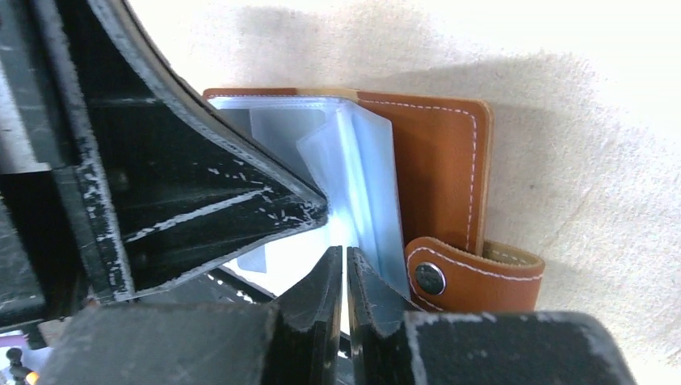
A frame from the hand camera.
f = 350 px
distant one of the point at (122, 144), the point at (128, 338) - the point at (122, 144)
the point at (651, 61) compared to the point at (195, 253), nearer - the point at (651, 61)
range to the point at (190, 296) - 10.2 inches
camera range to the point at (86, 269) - 3.9 inches
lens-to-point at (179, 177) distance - 4.5 inches
